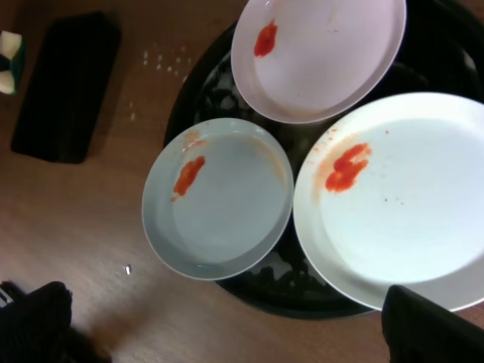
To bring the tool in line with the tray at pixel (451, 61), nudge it right.
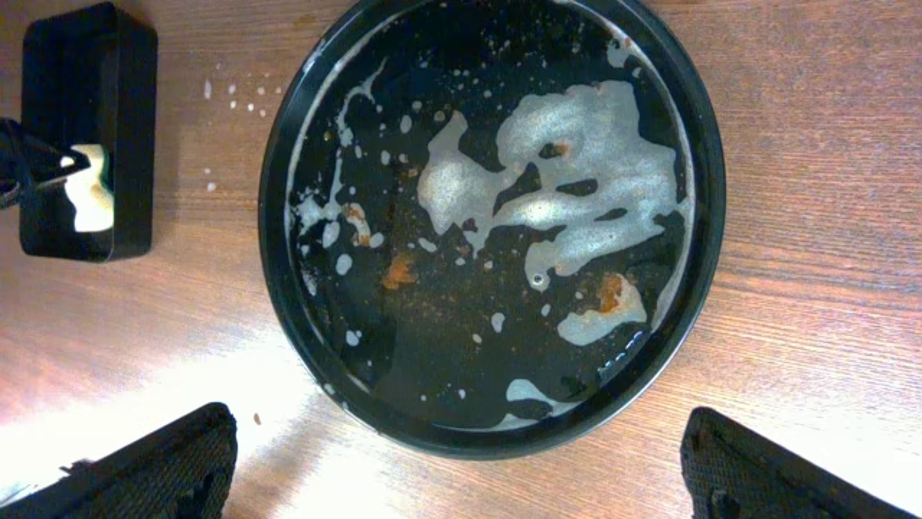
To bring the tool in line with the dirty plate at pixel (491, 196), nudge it right.
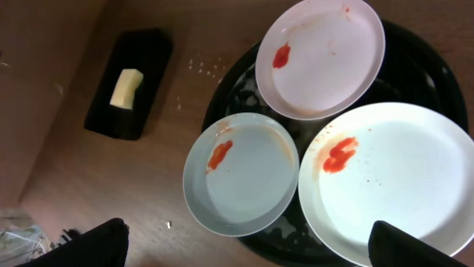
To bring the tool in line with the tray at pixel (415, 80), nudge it right.
